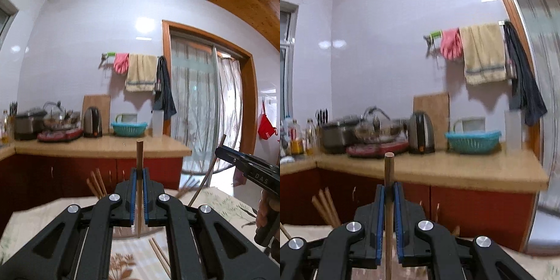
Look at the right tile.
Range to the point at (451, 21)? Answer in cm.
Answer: Depth: 108.7 cm.
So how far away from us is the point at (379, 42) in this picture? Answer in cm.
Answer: I'd say 137.5 cm.
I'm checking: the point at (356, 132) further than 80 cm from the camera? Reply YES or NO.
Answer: YES.
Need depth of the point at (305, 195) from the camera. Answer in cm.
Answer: 90.1 cm.
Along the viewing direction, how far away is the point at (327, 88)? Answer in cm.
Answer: 167.2 cm.
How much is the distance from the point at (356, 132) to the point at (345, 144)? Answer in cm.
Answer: ~17.2 cm
